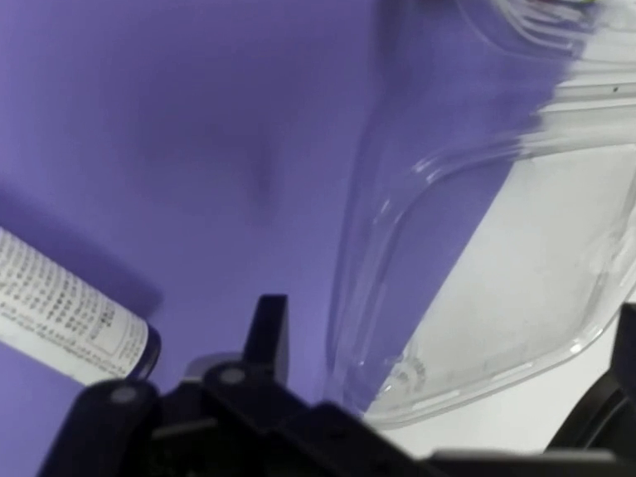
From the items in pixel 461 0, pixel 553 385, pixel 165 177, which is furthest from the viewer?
pixel 553 385

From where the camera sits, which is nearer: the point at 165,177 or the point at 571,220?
the point at 165,177

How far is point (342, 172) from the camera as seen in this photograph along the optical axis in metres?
0.21

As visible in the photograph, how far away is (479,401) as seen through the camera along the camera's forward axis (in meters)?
0.31

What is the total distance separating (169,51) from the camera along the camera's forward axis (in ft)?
0.56

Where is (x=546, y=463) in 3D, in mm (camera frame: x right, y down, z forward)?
(36, 36, 94)

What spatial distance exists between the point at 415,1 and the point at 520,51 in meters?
0.06

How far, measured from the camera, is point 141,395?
10.8cm

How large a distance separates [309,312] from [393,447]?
0.469ft

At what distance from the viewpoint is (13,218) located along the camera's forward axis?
167 mm

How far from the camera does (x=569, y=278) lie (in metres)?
0.31

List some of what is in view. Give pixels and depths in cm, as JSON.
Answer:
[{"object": "loose white bottle", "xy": [47, 302], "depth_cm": 15.7}, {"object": "lid", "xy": [536, 248], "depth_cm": 28.5}]

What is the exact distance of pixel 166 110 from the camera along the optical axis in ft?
0.58

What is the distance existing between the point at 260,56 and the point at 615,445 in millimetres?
323

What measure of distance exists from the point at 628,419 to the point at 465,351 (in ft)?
0.50

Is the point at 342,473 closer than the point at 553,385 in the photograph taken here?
Yes

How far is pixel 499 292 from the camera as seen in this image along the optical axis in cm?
28.4

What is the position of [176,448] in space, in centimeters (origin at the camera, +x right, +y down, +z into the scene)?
(-2.6, 3.9, 11.2)
